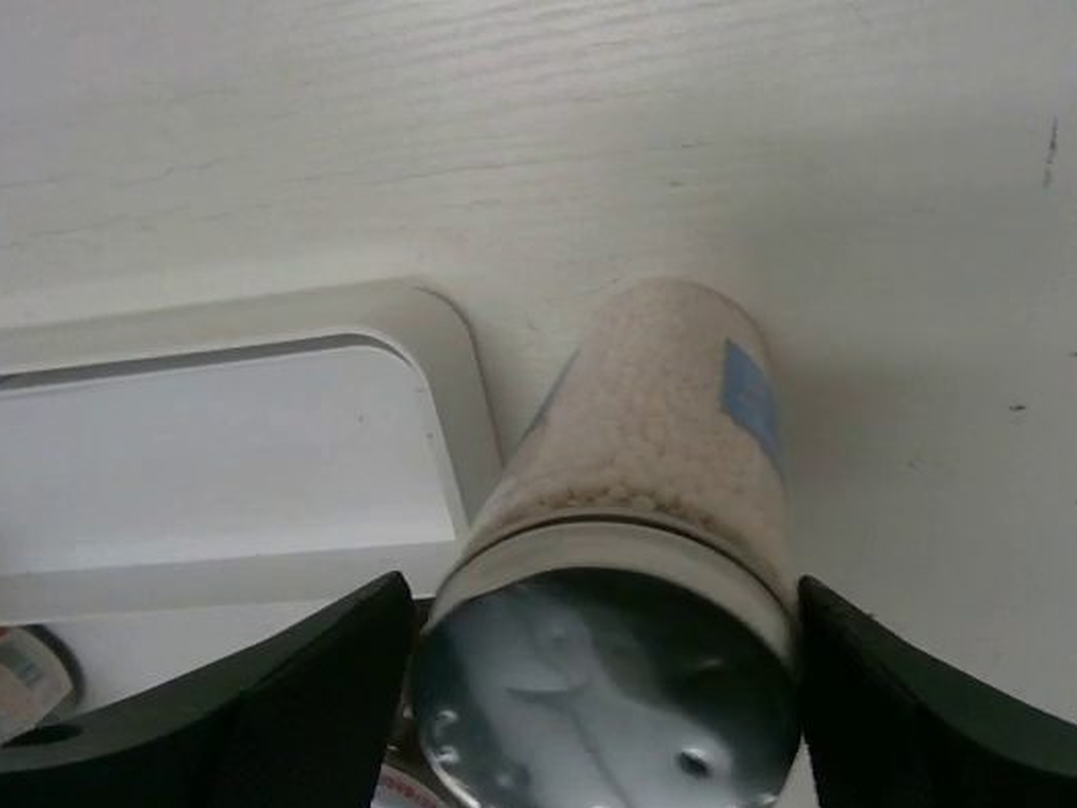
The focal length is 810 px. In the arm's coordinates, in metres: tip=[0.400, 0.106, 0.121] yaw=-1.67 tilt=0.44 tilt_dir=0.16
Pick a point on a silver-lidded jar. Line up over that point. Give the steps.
Silver-lidded jar: pixel (602, 674)
Going straight down, the gripper lands at: (599, 592)
Offset right in the image ~ 0.007 m
Offset up in the image ~ 0.016 m, after correcting for the viewing angle (in raw pixels, the point is below the landing spot)
Image right, in the arm's axes = (cos(yaw), sin(yaw)) = (cos(-1.67), sin(-1.67)) = (-0.099, -0.995)
Image up, in the arm's axes = (-sin(yaw), cos(yaw)) = (0.995, -0.099)
Move = offset right * image right + offset up * image up = 0.007 * (-0.099, -0.995) + 0.016 * (0.995, -0.099) = (0.015, -0.009) m
New position = tip + move = (0.400, 0.106) + (0.015, -0.009) = (0.415, 0.097) m
Distance to move = sqrt(0.015**2 + (-0.009)**2) = 0.017 m
Lined up to begin with (within 0.02 m)? 0.017 < 0.02, so yes
